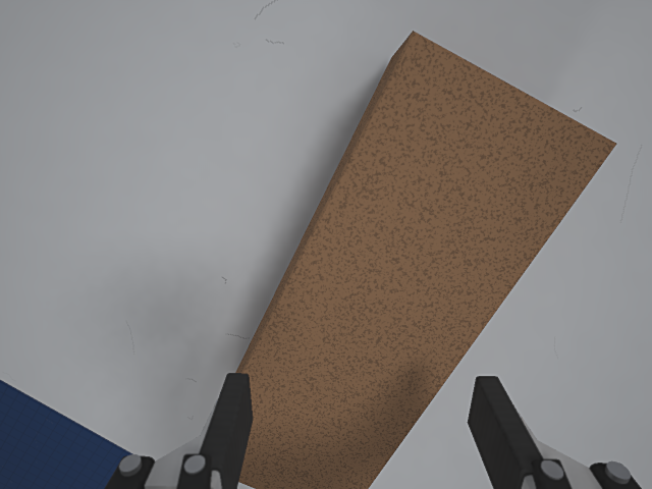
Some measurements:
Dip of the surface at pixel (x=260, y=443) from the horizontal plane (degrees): 0°
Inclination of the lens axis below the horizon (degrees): 71°
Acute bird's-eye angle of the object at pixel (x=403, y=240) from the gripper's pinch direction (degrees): 64°
